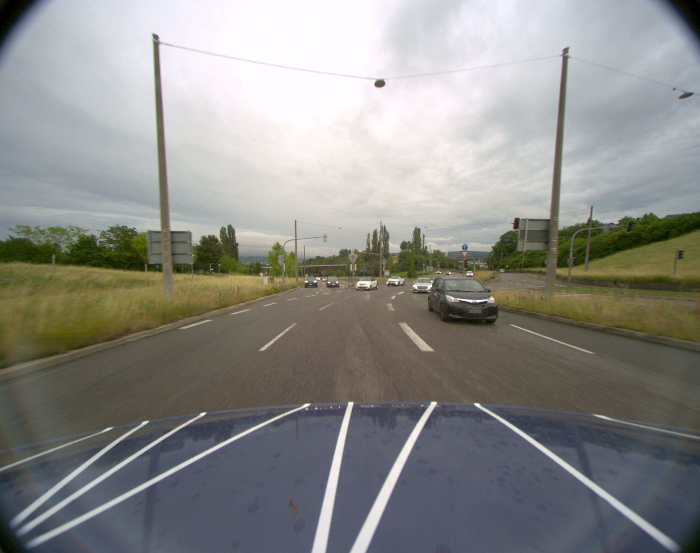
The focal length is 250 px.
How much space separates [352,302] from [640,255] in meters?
48.8

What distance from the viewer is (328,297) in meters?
19.3

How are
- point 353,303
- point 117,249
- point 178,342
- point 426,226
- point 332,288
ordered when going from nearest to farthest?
point 178,342 < point 353,303 < point 332,288 < point 426,226 < point 117,249

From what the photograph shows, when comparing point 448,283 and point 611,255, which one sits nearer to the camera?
point 448,283

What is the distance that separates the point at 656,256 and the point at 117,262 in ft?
315

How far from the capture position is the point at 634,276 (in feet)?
89.0

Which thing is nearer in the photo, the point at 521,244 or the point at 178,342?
the point at 178,342

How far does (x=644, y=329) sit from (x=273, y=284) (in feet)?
85.8

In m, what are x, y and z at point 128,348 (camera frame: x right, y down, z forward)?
(-5.58, 1.72, 6.15)

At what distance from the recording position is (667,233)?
136 feet

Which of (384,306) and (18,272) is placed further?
(18,272)

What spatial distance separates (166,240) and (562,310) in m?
16.6

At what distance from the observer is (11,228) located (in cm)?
1718

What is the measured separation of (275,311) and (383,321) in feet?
18.8

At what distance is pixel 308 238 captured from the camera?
2817 cm

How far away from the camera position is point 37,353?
481 centimetres

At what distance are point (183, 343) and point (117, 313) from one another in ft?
10.7

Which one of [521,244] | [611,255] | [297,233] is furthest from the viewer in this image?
[611,255]

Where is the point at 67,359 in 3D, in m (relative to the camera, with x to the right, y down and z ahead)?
(-5.77, 1.63, 4.99)

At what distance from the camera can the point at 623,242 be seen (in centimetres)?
4716

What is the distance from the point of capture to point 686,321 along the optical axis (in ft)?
22.7

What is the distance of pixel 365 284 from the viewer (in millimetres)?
27631

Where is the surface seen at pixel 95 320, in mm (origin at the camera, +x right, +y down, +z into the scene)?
(-7096, 1147, 6823)
